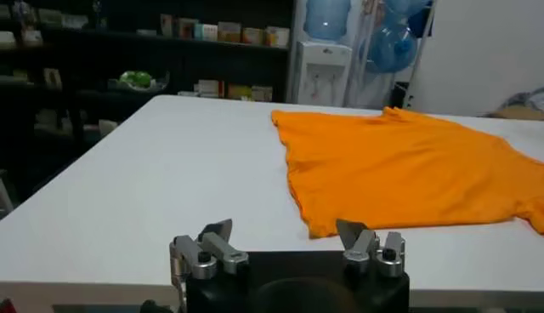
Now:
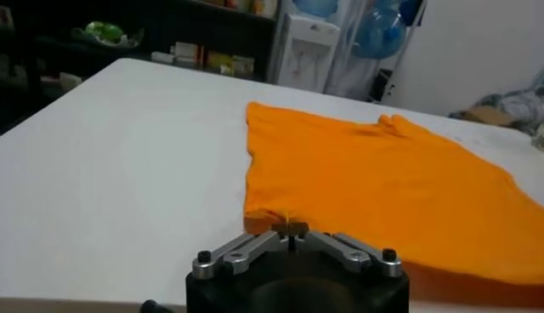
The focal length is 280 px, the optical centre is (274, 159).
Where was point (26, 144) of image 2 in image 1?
[88, 169]
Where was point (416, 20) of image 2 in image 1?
[426, 32]
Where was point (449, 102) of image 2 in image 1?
[473, 107]
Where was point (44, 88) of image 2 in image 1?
[85, 135]
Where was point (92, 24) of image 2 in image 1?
[125, 74]
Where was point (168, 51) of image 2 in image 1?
[192, 89]
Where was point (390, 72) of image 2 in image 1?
[407, 84]
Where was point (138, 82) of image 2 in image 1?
[172, 113]
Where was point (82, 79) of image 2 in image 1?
[117, 123]
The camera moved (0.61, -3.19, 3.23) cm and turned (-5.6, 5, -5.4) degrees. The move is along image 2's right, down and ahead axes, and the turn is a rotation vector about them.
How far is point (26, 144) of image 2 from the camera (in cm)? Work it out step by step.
Match in image 1: (88, 169)
Lens distortion: small
Without the rotation = (88, 169) rotated by (5.6, -5, 5.4) degrees = (51, 121)
Disparity in x = 51 - 26 = 25 px
Pixels from centre = 51 - 274 = -223 px
Depth = (focal length * move right - pixels from centre * move ahead) / disparity = (280 * 0.61 - (-223) * 3.23) / 25 = (170.8 - (-720.29)) / 25 = 891.09 / 25 = 35.6 cm
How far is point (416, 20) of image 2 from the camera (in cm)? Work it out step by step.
Match in image 1: (426, 32)
Lens distortion: small
Without the rotation = (426, 32) rotated by (5.6, -5, 5.4) degrees = (414, 18)
Disparity in x = 414 - 416 = -2 px, too small to triangulate
Estimated depth: about 158.3 cm
